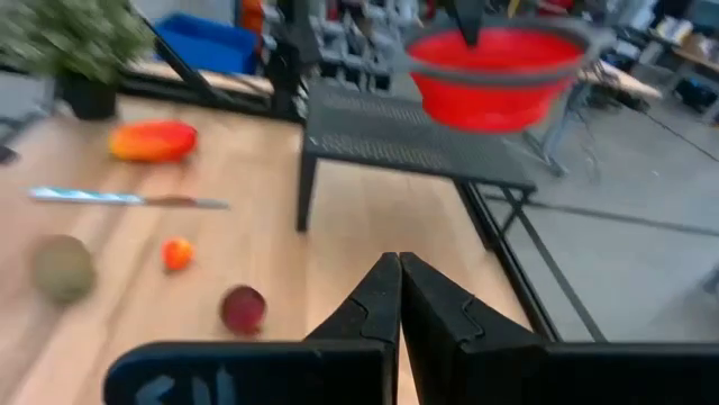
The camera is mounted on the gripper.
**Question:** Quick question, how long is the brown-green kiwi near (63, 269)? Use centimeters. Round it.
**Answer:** About 7 cm.

